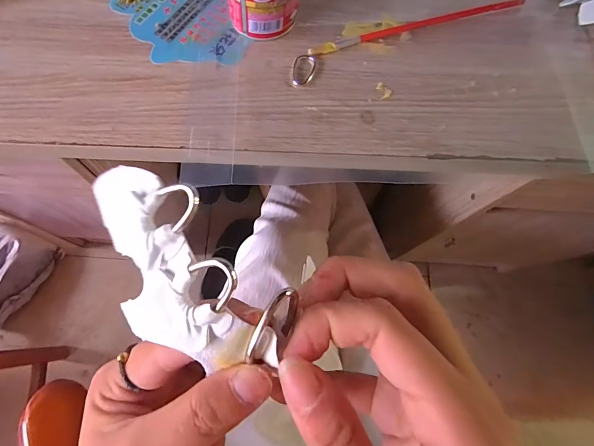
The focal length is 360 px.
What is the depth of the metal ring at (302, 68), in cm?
32.0
